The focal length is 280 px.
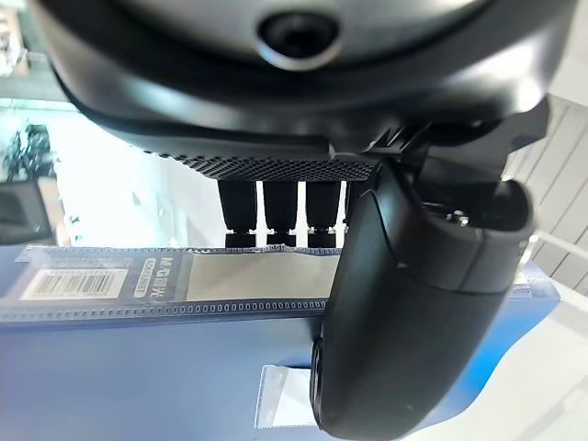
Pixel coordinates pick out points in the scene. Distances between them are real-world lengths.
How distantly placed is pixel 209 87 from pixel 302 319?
0.075 meters

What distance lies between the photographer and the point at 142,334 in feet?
0.301

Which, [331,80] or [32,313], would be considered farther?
[32,313]

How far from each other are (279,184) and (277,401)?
0.300 feet

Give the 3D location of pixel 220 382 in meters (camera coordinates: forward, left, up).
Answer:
(0.109, 0.033, -0.059)

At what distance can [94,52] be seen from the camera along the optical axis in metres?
0.041

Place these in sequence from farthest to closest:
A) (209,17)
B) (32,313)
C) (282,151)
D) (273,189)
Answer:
(273,189) → (32,313) → (282,151) → (209,17)

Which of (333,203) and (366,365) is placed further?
(333,203)

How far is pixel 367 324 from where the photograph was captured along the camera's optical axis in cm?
6.6

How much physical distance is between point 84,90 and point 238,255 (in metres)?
0.074

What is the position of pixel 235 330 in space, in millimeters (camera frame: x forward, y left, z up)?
(95, 24, -34)

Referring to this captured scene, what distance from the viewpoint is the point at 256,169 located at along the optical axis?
0.091 m

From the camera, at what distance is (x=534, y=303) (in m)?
0.108

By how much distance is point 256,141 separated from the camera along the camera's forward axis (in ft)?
0.197

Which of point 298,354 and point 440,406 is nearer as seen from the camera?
point 298,354

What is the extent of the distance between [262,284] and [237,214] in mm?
42

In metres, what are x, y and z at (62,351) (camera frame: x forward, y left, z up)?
(0.093, 0.082, -0.040)

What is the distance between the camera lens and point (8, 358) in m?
0.091

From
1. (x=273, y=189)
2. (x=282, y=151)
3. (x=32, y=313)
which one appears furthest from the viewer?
(x=273, y=189)

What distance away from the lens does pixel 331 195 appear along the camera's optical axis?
0.430 ft

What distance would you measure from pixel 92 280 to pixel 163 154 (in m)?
0.062

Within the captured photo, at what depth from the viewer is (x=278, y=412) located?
12.0 cm

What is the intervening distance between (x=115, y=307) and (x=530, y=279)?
0.506 feet
